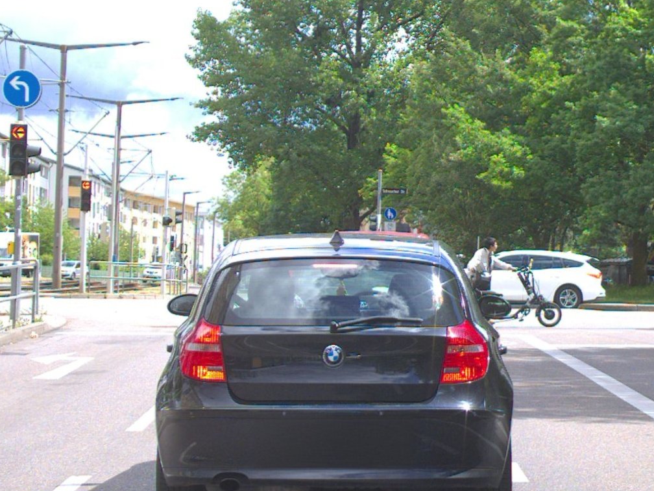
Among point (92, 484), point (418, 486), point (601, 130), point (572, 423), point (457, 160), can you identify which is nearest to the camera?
point (418, 486)

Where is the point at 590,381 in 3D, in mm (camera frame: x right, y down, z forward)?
(2580, 1324, 21652)

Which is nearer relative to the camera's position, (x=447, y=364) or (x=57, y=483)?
(x=447, y=364)

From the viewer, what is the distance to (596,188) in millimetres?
72597

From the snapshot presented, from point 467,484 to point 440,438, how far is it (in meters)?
0.24

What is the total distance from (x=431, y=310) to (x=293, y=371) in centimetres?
97

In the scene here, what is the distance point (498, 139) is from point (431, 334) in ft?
198

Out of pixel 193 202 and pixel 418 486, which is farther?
pixel 193 202

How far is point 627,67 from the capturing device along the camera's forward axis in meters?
63.9

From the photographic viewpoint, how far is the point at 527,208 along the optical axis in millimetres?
73946

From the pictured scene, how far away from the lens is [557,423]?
1687cm

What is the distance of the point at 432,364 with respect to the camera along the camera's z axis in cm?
1003

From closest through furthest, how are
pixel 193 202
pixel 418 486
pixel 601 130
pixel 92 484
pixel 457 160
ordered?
pixel 418 486 → pixel 92 484 → pixel 601 130 → pixel 193 202 → pixel 457 160

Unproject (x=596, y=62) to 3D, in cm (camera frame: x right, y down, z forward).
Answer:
(864, -584, 7109)

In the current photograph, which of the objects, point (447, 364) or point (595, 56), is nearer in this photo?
point (447, 364)

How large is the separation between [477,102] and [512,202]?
4.08 m

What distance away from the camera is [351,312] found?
1070cm

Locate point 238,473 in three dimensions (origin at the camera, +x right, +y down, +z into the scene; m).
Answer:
(-0.40, 1.03, 10.09)

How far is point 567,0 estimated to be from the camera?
74846 millimetres

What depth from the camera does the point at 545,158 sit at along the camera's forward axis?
69582mm

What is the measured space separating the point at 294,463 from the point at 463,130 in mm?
67496

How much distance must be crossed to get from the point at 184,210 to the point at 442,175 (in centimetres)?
952

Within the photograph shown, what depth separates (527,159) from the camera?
2746 inches
